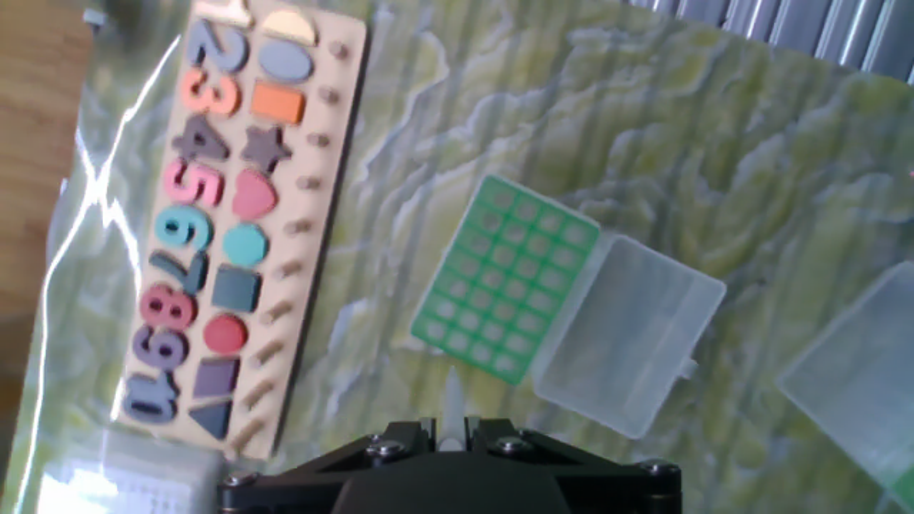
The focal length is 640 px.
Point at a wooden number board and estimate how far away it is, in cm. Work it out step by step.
Position in the image: (272, 54)
Endpoints: (154, 210), (324, 241)
Size in pixels = sqrt((324 - 154)^2 + (241 - 210)^2) = 173 px
Physical size ≈ 14.6 cm
Depth = focal length * physical size / size in pixels = 640 * 14.6 / 173 = 54.0 cm
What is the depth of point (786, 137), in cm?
53.7
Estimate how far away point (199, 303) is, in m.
0.57
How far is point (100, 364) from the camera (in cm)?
58.7
